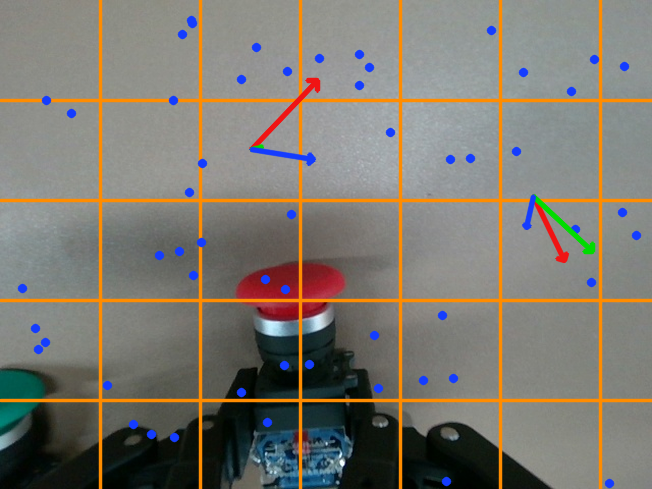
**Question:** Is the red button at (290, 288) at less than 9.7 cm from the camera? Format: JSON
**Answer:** {"answer": false}

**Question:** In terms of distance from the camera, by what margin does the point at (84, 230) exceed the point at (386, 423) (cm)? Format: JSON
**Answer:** {"answer_cm": 4.1}

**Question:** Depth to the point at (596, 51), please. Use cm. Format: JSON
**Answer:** {"answer_cm": 14.7}

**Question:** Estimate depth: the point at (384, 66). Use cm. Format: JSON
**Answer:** {"answer_cm": 14.8}

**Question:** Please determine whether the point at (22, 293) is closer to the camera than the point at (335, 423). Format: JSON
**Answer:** {"answer": false}

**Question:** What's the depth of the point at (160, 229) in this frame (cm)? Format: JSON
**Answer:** {"answer_cm": 15.6}

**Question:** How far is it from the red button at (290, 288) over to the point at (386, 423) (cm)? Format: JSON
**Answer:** {"answer_cm": 5.2}

